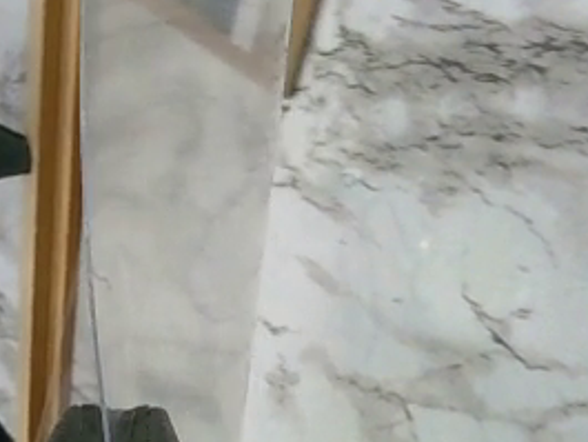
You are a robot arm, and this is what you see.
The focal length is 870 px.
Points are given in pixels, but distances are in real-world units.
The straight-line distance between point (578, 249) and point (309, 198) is 8.9 cm.
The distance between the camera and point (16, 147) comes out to 36.9 cm.
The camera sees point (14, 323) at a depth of 45.8 cm.
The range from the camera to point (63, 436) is 11.7 cm.
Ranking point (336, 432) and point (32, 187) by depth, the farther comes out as point (32, 187).
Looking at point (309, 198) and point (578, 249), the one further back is point (309, 198).
